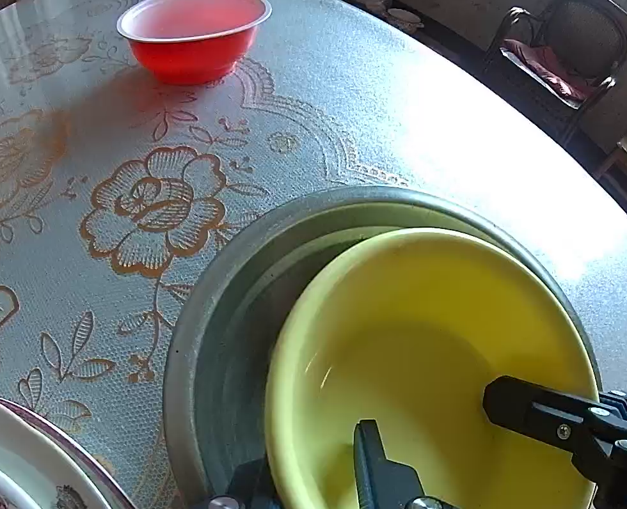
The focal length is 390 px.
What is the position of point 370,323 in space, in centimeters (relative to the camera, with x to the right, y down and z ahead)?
(1.9, 2.3, 12.9)

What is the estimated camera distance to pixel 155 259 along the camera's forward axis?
19.2cm

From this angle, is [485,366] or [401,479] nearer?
[401,479]

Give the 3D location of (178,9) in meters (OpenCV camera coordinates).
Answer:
(-0.112, -0.215, 0.275)

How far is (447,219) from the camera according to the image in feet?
0.541

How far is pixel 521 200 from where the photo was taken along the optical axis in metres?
0.265

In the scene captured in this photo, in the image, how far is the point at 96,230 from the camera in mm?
196

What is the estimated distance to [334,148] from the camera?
10.02 inches

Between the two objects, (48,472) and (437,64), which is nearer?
(48,472)

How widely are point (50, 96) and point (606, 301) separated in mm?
469

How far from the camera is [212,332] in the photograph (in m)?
0.123

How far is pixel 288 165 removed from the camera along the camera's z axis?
23.9 cm

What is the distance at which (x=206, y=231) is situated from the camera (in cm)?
20.5

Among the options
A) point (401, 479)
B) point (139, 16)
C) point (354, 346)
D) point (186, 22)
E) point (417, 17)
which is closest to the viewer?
point (401, 479)

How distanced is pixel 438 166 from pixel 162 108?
0.655 feet

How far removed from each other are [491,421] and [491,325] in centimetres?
3.6

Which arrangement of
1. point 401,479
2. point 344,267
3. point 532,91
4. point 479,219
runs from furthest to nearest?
1. point 532,91
2. point 479,219
3. point 344,267
4. point 401,479

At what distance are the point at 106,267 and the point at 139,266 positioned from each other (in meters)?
0.019

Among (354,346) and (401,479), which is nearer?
(401,479)

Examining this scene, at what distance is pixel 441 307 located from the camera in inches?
5.33

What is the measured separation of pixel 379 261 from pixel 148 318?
0.387 feet

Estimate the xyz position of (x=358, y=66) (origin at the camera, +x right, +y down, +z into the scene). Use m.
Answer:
(0.038, -0.171, 0.323)

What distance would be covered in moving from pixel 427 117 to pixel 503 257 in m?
0.209
